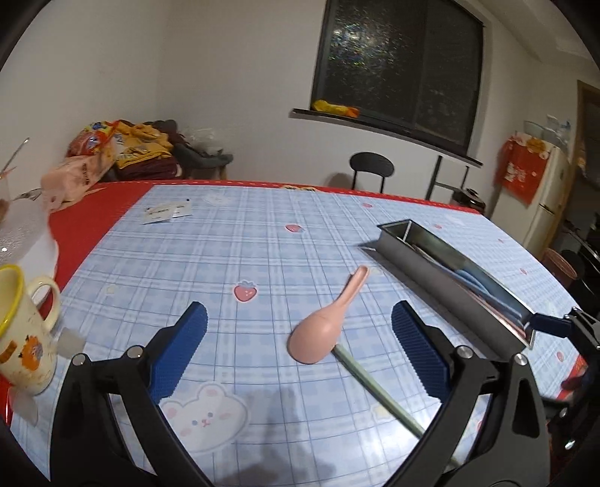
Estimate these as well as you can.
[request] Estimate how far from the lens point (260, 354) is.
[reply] 177 mm.
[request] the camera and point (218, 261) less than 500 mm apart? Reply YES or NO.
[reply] YES.
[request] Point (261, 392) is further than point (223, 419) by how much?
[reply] 26 mm.
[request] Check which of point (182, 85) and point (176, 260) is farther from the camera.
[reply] Point (182, 85).
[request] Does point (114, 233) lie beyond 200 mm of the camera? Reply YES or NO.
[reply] YES.
